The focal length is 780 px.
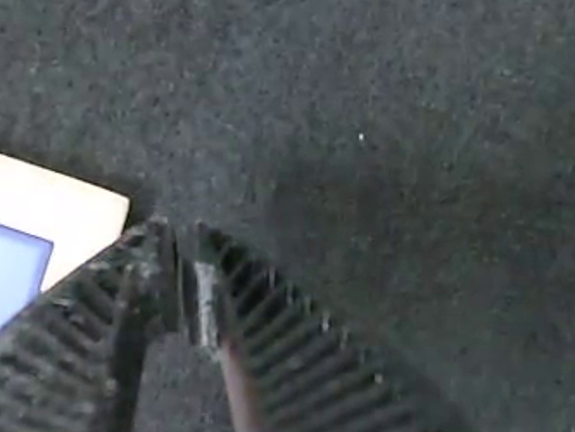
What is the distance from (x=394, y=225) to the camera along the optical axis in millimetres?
154

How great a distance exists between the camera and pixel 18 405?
0.091 metres

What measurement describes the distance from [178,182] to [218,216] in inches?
0.40

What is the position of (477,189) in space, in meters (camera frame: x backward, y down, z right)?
(-0.154, -0.005, 0.036)

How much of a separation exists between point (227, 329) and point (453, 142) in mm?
63

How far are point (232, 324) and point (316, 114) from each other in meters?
0.052

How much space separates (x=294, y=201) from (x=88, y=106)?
0.142ft

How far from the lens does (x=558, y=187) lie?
154 millimetres

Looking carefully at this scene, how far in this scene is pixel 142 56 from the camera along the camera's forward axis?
14.4 cm

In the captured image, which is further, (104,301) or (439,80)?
(439,80)

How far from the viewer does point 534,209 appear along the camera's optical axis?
0.155 metres

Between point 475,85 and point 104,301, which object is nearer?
point 104,301

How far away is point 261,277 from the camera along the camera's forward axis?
119 mm

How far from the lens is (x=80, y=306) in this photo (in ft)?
0.354

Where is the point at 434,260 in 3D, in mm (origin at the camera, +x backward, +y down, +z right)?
(-156, 8, 28)

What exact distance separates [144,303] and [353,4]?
69 mm

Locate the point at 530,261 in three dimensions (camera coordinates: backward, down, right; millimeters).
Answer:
(-157, 9, 47)

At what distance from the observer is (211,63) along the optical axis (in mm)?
145

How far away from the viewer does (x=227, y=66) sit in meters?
0.145

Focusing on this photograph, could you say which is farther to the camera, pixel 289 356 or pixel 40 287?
pixel 40 287

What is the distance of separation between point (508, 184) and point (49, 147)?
8.8cm
